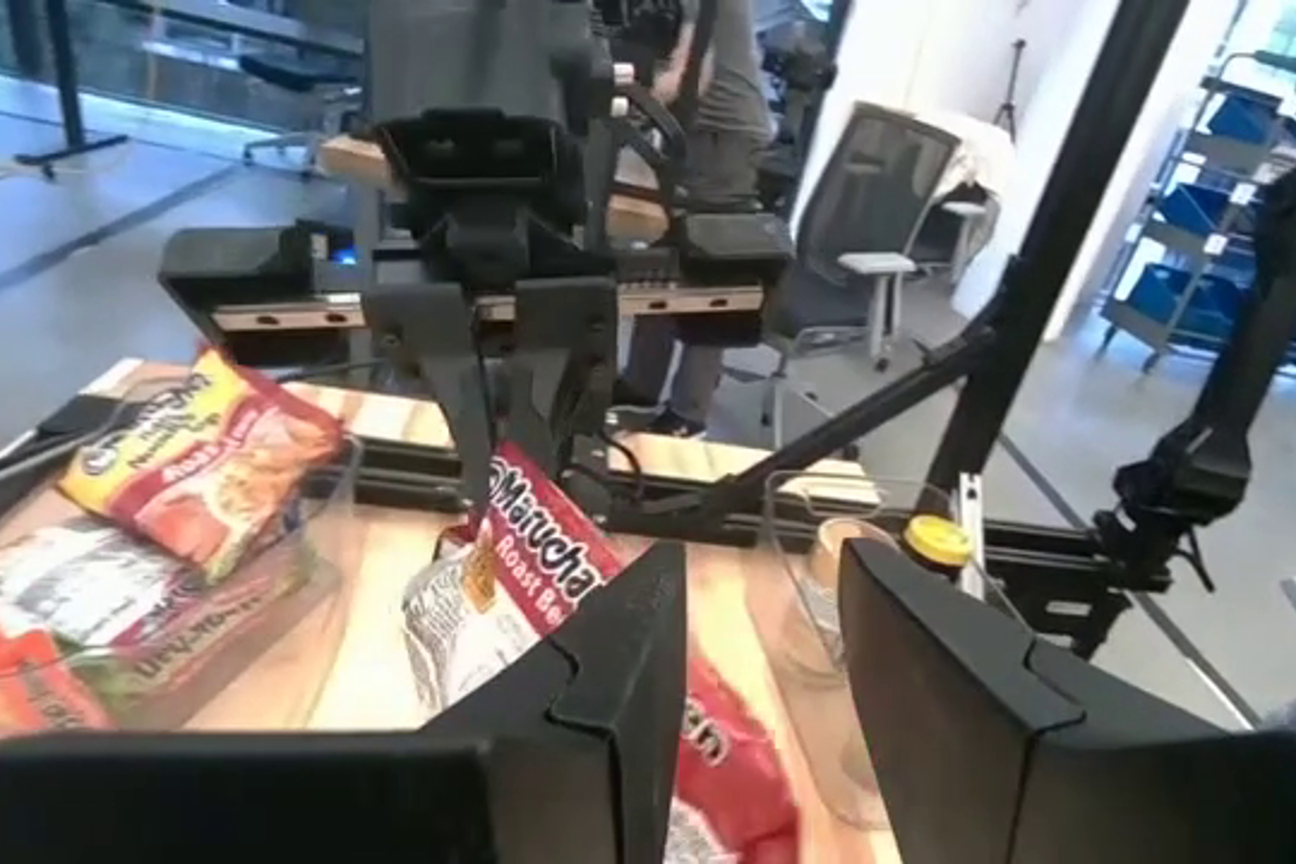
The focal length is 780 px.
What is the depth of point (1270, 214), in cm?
67.1
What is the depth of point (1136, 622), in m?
2.287
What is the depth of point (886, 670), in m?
0.087
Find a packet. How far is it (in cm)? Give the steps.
Location: (195, 471)
Endpoints: (143, 406), (273, 520)
Size in the image = sqrt((273 - 143)^2 + (520 - 406)^2) = 173 px
Physical size: about 10.2 cm
Distance = focal length * physical size / size in the image = 780 * 10.2 / 173 = 46.0 cm
